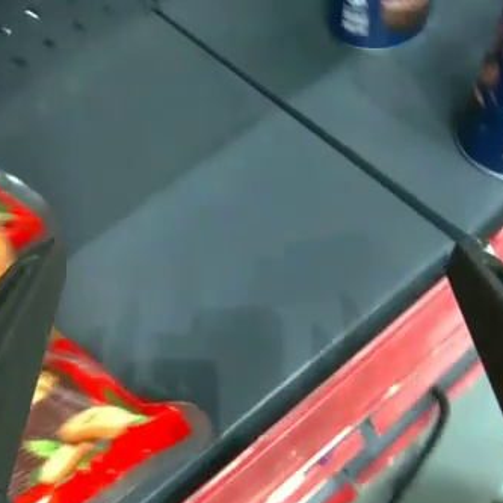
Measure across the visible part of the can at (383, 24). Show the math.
True size ≈ 5.7 cm
Opposite edges: (331, 24), (423, 24)
Apparent size = 423 - 331 = 92 px
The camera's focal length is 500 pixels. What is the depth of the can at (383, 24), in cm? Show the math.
Depth = focal length · true size / apparent size = 500 · 5.7 / 92 = 31.0 cm
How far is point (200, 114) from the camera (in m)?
0.318
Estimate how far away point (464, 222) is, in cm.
25.5
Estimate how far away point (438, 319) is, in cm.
25.5
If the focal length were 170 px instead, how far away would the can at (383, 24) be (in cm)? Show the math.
Depth = focal length · true size / apparent size = 170 · 5.7 / 92 = 10.5 cm
